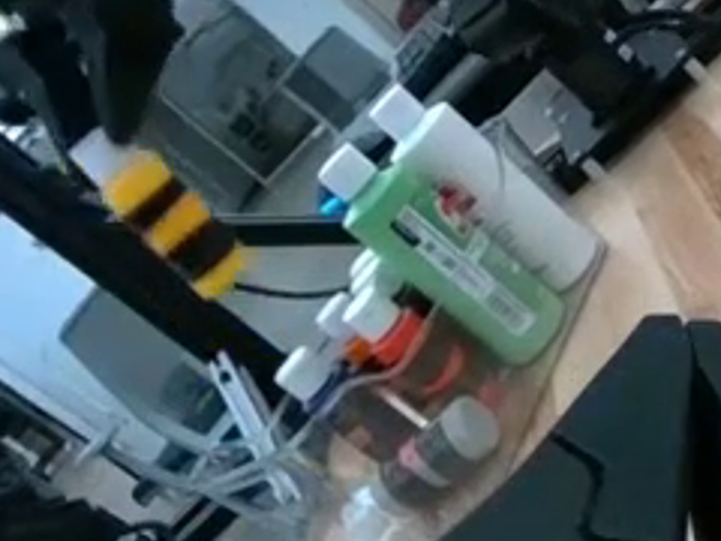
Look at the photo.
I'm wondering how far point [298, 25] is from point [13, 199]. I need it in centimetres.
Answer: 422.8 centimetres
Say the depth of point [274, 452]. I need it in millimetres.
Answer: 768 millimetres
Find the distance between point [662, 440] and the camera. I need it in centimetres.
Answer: 7.3 centimetres
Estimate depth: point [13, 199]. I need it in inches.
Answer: 32.3 inches
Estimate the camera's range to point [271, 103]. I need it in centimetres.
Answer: 495.5 centimetres
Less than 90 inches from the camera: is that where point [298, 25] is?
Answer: Nope
